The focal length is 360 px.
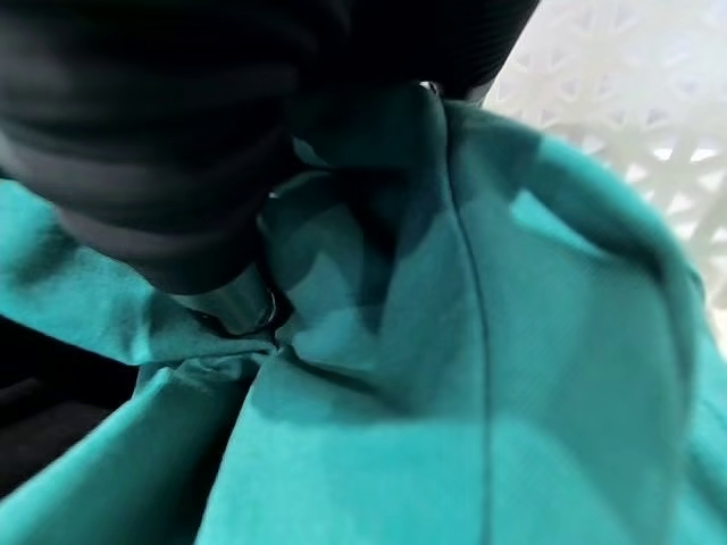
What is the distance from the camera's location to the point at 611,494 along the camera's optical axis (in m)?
0.071

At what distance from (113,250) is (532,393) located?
9.4 centimetres

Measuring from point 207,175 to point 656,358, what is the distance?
103mm

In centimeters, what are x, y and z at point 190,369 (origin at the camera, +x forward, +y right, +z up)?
(8.9, -3.8, -2.0)

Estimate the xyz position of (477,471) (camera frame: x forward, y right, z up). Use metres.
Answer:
(0.072, 0.026, -0.036)

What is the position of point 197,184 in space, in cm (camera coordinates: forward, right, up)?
(6.3, -2.6, 1.8)

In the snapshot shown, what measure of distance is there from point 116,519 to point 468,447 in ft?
0.256

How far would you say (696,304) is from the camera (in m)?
0.086

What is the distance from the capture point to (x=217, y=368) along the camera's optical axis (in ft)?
0.297

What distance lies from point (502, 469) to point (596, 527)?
19mm

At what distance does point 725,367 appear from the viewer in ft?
0.265

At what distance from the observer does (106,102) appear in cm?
4.7

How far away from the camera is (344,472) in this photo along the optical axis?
75 millimetres

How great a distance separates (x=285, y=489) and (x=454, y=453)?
0.036 metres

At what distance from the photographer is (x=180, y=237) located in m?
0.073

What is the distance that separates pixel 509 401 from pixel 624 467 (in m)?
0.025

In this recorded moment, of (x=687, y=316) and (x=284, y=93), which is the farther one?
(x=687, y=316)

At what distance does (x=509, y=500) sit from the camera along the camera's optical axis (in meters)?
0.069

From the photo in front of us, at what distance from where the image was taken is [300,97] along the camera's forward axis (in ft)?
0.254
